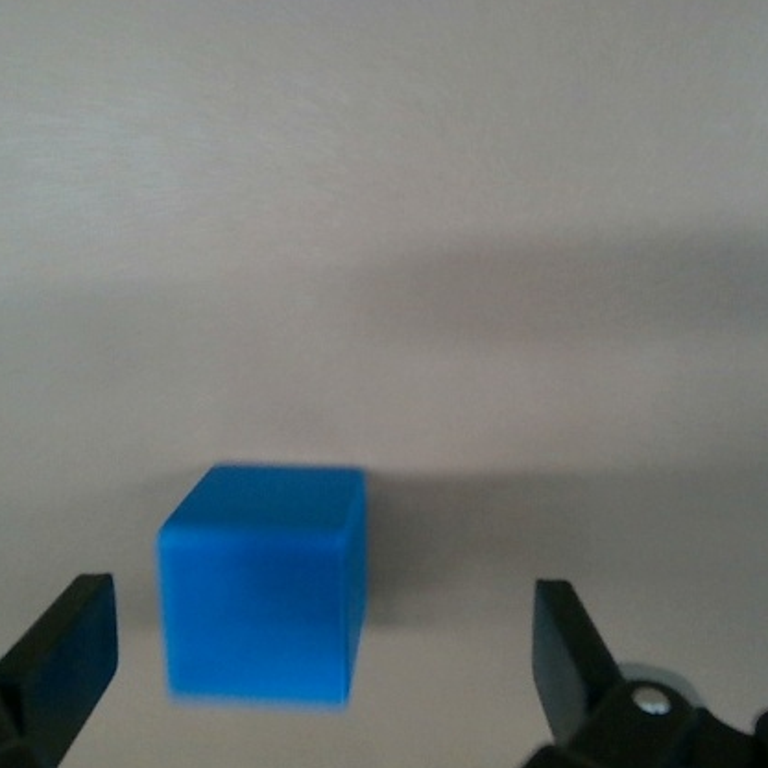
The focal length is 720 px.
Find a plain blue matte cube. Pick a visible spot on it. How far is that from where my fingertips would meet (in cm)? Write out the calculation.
Where the fingertips would meet: pixel (332, 597), depth: about 16.4 cm
Plain blue matte cube: pixel (261, 584), depth: about 17.9 cm
Ahead = object depth - fingertip depth = 17.9 - 16.4 = 1.5 cm
Right of the fingertips: about -1.9 cm
Down from the fingertips: about 0.2 cm
Distance = sqrt(ahead^2 + right^2 + down^2) = sqrt(1.5^2 + (-1.9)^2 + 0.2^2) = 2.4 cm
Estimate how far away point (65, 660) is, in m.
0.124
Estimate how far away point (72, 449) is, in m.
0.227
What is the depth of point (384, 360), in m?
0.215
